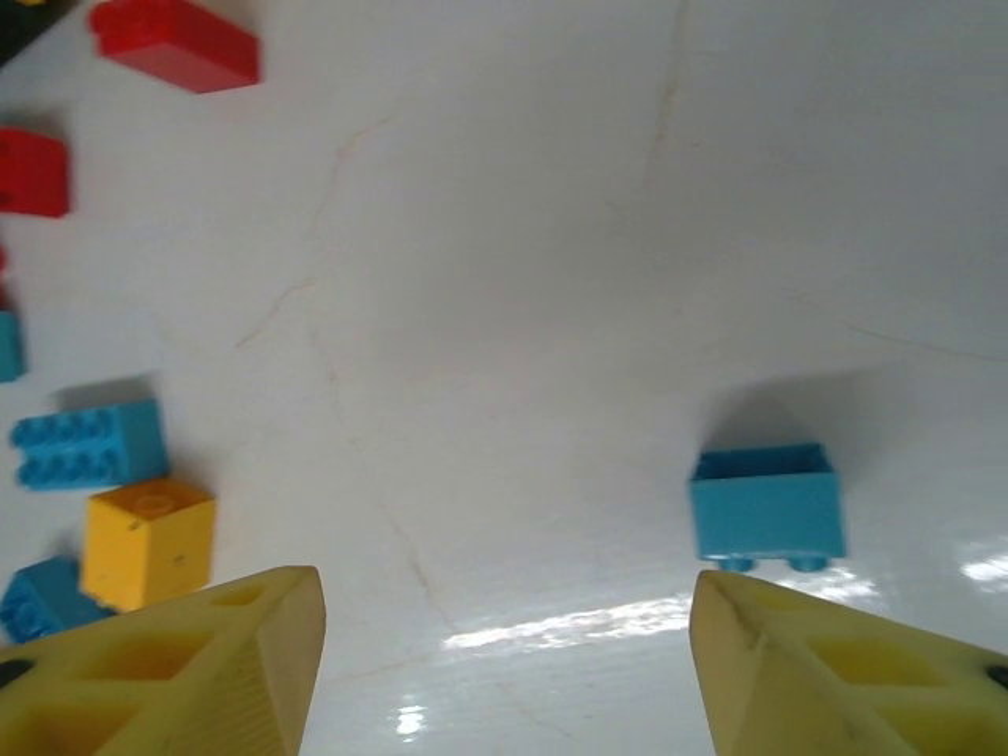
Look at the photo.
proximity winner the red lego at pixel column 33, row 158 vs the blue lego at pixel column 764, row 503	blue lego
